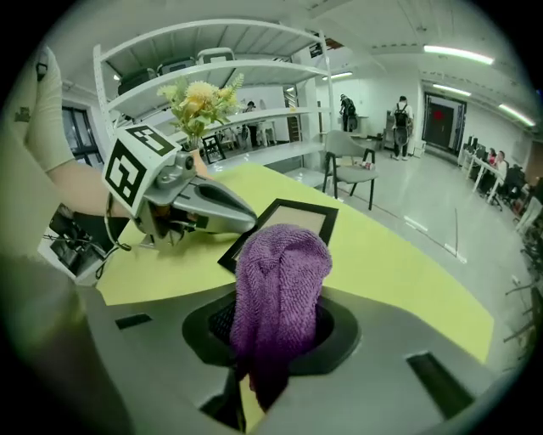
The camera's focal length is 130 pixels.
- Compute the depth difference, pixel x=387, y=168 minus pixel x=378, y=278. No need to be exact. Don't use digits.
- One hundred ninety centimetres.
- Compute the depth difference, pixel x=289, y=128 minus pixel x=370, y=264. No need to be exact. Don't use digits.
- Three hundred thirty-three centimetres.
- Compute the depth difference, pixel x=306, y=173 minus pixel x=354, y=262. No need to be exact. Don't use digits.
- One hundred sixty-nine centimetres.
